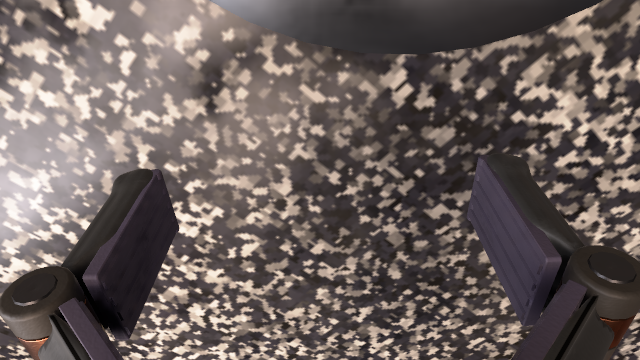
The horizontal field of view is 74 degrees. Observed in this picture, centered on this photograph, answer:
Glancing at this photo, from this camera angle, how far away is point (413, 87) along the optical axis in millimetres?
159

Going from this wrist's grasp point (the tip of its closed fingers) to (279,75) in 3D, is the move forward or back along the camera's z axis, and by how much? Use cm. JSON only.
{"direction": "forward", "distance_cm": 1.9}

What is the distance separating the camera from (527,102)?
0.535ft

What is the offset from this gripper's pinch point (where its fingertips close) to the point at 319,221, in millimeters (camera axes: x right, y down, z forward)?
(0, 16, 60)

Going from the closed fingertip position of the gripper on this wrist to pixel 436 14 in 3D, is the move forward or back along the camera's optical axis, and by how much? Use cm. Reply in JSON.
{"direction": "back", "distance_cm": 5.2}

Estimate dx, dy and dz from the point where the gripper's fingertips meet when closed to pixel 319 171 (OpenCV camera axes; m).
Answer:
(0.000, -0.007, 0.044)

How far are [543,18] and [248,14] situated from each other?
0.199 feet

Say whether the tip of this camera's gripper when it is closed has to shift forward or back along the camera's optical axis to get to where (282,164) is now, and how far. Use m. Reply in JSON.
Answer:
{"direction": "forward", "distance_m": 0.041}

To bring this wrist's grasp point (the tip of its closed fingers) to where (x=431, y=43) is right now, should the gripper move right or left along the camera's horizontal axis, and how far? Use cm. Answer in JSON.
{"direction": "right", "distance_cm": 2.4}

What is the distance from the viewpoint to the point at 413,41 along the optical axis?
8.9 centimetres

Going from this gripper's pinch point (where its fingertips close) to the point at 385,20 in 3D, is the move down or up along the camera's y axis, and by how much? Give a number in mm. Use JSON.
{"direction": "up", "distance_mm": 36}

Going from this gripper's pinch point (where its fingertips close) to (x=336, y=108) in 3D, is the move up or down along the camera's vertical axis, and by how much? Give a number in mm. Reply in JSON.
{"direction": "up", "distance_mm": 31}

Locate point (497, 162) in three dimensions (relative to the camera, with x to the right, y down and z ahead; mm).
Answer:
(51, -5, 121)

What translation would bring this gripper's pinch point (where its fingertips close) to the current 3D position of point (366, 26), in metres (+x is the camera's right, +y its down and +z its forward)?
(0.009, -0.035, -0.050)

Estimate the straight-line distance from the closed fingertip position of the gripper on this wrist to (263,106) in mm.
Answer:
47

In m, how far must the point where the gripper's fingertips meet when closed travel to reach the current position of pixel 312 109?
0.041

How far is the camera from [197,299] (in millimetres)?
226

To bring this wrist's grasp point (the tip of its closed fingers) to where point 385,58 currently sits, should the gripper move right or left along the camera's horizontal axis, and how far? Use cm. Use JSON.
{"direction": "right", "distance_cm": 2.4}
